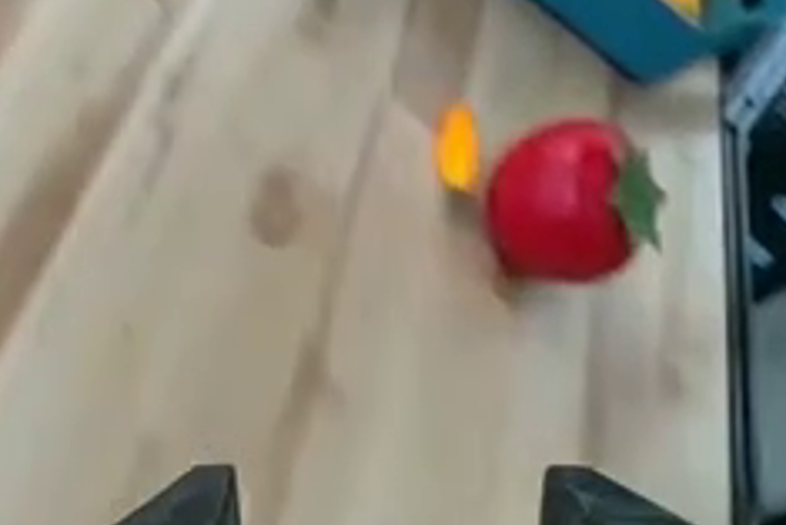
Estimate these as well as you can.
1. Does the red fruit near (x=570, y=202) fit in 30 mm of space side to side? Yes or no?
No.
